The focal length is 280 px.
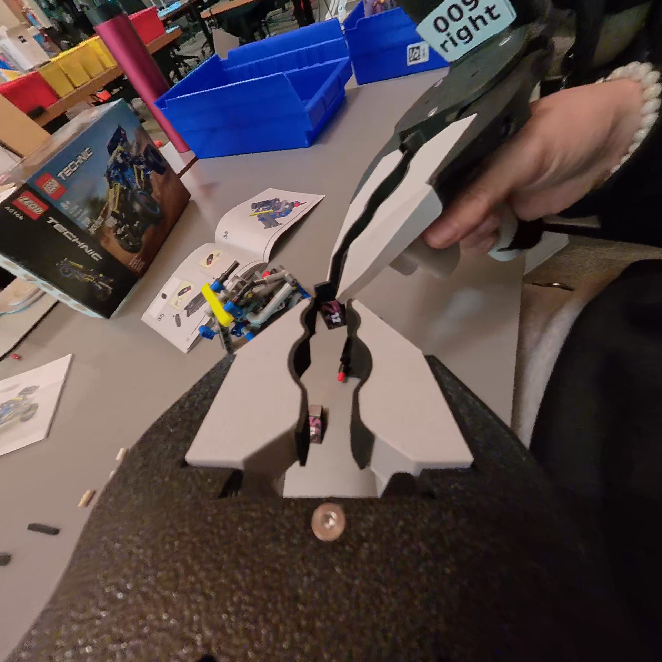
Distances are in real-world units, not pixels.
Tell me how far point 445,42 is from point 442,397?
200 millimetres

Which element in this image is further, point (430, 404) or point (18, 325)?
point (18, 325)

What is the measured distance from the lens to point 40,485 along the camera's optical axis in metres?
0.249

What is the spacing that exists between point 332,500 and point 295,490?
16.2cm

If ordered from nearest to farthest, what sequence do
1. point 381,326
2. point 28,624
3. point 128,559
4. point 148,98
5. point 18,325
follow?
point 128,559, point 381,326, point 28,624, point 18,325, point 148,98

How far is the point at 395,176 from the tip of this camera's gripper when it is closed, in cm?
8.1

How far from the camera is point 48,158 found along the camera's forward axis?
29.4 cm

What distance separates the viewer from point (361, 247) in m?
0.133

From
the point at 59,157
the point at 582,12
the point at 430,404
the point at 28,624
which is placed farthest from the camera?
the point at 582,12

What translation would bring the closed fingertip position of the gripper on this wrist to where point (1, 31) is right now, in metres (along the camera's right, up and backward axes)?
(-1.612, 1.452, -1.208)

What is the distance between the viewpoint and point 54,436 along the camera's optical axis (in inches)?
10.84

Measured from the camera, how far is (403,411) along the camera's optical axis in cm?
7.6

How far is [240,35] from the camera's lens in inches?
103.65

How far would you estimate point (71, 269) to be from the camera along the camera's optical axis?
30.9cm

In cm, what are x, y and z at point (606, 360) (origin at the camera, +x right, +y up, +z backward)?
(18.2, -1.9, -18.4)

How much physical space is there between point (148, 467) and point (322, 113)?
1.799 ft

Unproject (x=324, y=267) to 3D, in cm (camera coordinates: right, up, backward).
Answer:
(-0.7, 6.9, -30.3)

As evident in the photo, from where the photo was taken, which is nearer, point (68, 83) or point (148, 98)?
point (148, 98)

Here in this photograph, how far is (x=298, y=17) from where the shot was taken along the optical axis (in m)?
2.877

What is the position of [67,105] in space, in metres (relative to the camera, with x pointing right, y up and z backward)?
(-1.211, 1.036, -1.276)

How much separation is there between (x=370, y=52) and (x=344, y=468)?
773 millimetres

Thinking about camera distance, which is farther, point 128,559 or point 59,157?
point 59,157

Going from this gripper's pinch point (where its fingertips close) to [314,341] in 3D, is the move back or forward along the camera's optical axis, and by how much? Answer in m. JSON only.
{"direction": "forward", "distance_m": 0.102}

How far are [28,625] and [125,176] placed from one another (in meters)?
0.446

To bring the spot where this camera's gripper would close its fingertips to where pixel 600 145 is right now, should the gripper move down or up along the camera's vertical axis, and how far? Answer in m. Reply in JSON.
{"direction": "up", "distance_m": 0.080}

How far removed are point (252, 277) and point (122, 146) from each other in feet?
0.842

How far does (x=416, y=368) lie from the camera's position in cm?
9.1
